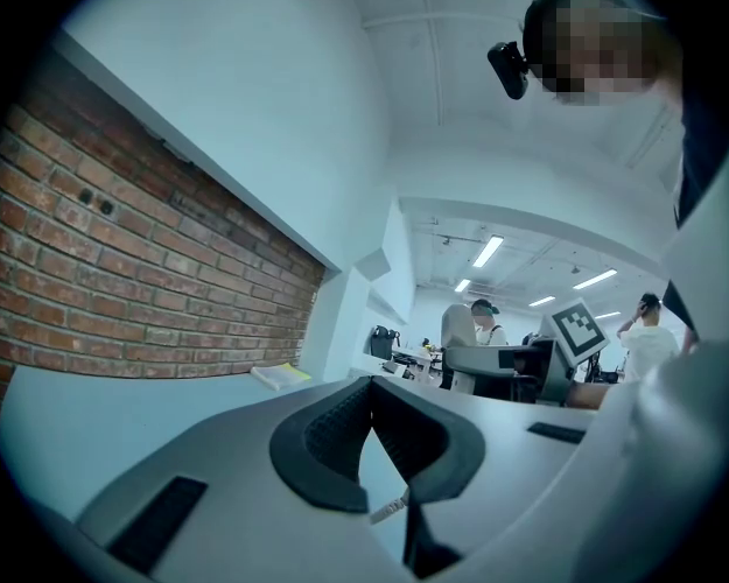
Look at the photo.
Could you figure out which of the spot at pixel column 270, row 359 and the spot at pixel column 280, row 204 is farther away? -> spot at pixel column 270, row 359
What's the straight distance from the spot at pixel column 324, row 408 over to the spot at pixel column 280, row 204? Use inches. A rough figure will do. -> 28
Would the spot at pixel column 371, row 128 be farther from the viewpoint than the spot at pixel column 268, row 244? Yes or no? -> yes
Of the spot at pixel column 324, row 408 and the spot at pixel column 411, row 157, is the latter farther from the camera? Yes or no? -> yes
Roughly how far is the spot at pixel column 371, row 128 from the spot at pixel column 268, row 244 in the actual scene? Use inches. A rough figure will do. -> 48
